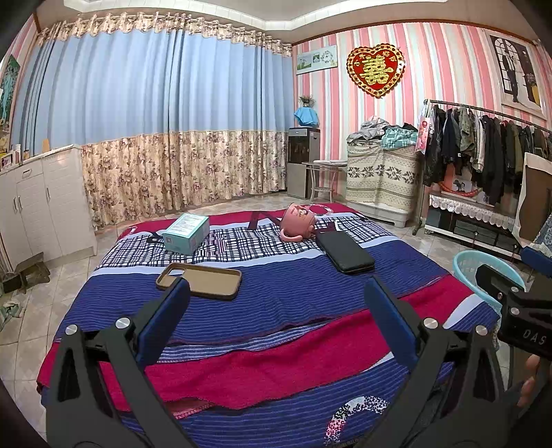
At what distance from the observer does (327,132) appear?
111.71 inches

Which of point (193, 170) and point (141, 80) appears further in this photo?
point (193, 170)

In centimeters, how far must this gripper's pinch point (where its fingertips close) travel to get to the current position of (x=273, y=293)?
21.1

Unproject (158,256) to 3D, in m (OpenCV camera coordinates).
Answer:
(-0.251, 0.080, 0.405)

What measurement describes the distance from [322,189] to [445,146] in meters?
1.732

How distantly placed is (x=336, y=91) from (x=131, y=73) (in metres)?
2.652

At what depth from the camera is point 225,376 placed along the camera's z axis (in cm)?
18.3

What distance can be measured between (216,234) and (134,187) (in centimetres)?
204.0

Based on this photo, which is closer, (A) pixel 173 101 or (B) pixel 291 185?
(A) pixel 173 101

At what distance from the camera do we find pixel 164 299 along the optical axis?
3.19 inches

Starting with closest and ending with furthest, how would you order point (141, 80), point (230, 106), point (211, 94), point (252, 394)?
point (252, 394)
point (141, 80)
point (211, 94)
point (230, 106)

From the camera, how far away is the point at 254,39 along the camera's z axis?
2.300m

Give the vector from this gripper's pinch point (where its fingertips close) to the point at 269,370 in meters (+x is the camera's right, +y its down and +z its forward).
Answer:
(-0.007, 0.133, 0.063)

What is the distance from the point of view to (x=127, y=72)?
1.467m

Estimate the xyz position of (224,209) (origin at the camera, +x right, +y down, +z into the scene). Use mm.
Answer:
(-616, -114, 2526)

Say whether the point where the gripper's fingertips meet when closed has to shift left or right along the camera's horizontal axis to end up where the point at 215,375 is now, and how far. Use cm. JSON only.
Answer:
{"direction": "left", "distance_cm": 6.7}

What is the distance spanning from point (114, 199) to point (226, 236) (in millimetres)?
2095

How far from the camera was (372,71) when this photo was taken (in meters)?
2.058

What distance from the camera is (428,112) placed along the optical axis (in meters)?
1.469

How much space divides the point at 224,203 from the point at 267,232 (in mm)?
2340

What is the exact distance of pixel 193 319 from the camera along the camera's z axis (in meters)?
0.263

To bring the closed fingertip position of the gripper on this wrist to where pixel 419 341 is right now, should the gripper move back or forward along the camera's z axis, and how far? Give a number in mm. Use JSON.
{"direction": "back", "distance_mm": 76}

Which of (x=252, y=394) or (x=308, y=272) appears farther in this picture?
(x=308, y=272)

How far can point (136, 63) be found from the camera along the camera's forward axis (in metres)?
1.487

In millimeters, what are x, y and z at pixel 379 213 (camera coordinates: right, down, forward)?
(1098, -56, 2082)

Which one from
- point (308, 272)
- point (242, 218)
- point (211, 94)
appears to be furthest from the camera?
point (211, 94)

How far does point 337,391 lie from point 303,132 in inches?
118.12
